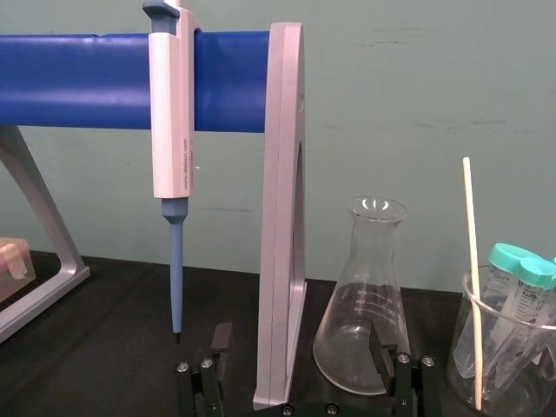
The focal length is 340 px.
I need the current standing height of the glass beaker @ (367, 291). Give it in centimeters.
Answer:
around 14.8 cm
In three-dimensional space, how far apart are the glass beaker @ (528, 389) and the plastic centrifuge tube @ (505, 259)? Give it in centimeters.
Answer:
around 9.2 cm
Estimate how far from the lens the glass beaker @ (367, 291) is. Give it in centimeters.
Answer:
around 24.7 cm
